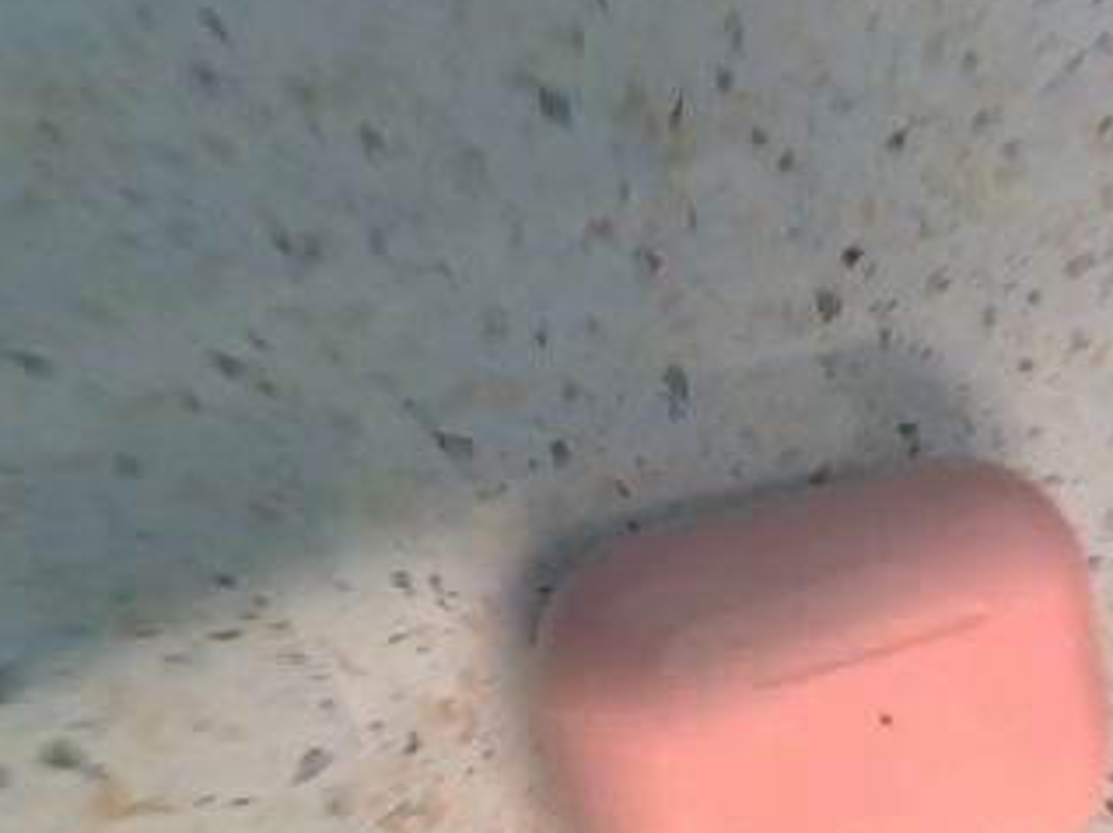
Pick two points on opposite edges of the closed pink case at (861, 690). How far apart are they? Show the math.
Physical size ≈ 5.9 cm
Opposite edges: (553, 804), (1095, 604)
Size in pixels = sqrt((1095 - 553)^2 + (804 - 604)^2) = 578 px
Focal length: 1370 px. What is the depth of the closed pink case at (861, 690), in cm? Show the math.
Depth = focal length * physical size / size in pixels = 1370 * 5.9 / 578 = 14.0 cm
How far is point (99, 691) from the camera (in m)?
0.127
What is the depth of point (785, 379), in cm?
15.1
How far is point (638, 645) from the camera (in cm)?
12.5
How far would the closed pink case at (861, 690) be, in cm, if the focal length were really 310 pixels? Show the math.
Depth = focal length * physical size / size in pixels = 310 * 5.9 / 578 = 3.2 cm
